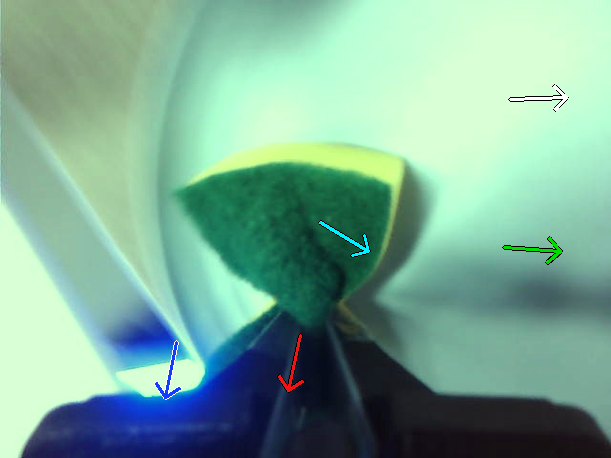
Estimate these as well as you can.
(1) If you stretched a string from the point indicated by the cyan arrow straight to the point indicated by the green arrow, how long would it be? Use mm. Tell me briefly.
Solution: Close to 82mm.
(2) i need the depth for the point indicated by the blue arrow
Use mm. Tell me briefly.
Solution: Roughly 58mm from the viewpoint.
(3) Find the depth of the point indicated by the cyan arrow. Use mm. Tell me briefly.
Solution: Looks like 135mm.
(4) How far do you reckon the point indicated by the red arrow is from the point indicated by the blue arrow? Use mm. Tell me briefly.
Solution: Approximately 38mm.
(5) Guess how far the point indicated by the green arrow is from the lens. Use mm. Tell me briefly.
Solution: Close to 164mm.
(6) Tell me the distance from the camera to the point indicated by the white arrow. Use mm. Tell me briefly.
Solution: That's 147mm.
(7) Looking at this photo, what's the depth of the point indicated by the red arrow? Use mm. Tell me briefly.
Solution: Around 91mm.
